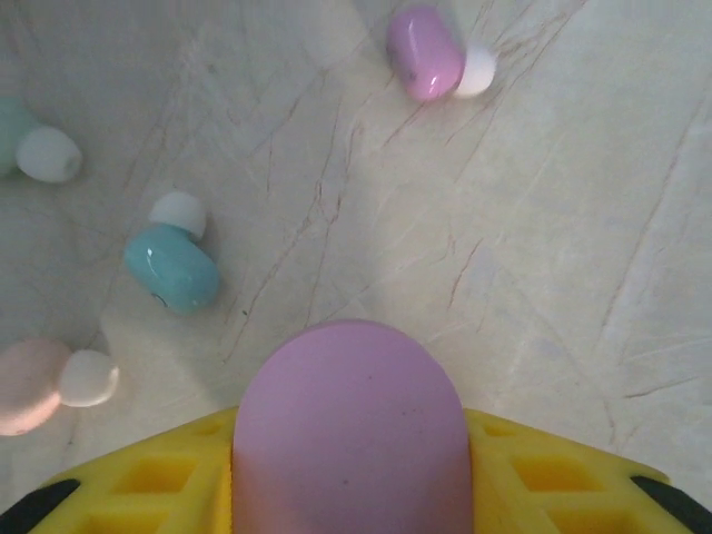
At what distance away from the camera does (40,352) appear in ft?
0.312

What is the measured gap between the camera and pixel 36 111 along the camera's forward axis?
0.107 meters

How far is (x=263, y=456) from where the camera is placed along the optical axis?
0.230 ft

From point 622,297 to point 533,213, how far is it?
0.101ft

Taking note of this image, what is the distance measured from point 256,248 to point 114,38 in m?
0.064

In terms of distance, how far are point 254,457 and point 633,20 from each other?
13.9 centimetres

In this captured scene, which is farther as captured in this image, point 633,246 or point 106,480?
point 633,246

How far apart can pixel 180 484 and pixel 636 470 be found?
0.069 m

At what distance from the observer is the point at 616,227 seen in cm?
11.0

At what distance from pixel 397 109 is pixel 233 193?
46 millimetres

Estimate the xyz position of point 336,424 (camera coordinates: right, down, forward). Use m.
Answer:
(-0.002, 0.025, 0.071)

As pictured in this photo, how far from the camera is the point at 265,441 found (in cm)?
7.0

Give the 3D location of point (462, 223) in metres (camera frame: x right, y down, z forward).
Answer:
(0.028, -0.011, 0.109)

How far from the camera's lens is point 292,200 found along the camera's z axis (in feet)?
0.353

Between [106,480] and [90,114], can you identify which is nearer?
[106,480]

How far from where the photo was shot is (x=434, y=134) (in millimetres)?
110

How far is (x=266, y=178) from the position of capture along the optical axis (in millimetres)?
108

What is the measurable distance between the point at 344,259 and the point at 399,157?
2.9cm

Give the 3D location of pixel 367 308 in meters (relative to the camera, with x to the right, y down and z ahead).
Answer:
(0.004, 0.010, 0.106)

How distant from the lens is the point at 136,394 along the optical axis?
0.103 meters

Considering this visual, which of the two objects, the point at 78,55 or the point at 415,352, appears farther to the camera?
the point at 78,55
